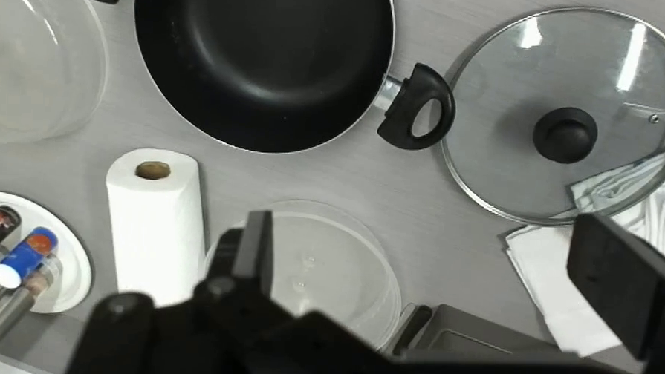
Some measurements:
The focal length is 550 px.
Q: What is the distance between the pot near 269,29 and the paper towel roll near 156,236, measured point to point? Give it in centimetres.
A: 28.7 cm
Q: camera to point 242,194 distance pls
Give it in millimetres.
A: 725 mm
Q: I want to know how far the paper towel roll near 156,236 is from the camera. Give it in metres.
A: 0.667 m
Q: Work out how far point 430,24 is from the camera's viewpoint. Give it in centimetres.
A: 56.8 cm
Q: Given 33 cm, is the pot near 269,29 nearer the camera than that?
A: No
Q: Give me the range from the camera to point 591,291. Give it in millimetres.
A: 152 mm
